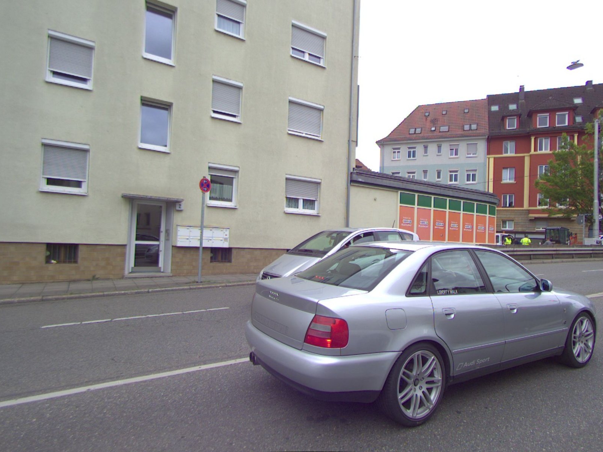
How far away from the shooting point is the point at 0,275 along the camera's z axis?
9.92 meters

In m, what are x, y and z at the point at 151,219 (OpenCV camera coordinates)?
(-6.44, -0.26, 16.24)

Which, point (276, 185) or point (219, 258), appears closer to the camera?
point (219, 258)

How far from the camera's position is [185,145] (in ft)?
40.3

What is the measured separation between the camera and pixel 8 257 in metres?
10.00

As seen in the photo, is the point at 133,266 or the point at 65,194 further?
the point at 133,266

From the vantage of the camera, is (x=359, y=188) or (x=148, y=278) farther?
(x=359, y=188)

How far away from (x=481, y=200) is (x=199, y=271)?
16.0 metres

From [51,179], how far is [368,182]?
452 inches

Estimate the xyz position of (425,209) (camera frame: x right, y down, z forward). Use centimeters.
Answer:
(617, -79, 1818)

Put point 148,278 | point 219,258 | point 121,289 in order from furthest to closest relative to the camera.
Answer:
point 219,258
point 148,278
point 121,289

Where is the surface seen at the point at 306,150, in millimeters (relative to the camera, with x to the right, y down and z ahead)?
(215, -2866, 14659)

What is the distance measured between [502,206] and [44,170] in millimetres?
48741

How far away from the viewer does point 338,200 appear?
15.5m

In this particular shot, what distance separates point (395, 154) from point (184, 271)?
149 ft

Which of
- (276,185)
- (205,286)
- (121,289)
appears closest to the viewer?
(121,289)

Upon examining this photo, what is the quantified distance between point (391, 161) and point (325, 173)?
130 ft

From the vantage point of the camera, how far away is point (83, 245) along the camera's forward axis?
1086 cm

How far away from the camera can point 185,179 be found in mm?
12263

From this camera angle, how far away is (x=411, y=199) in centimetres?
1772

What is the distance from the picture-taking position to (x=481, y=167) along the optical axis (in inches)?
1877

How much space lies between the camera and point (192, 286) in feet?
33.4

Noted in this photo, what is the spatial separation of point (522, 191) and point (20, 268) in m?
50.5
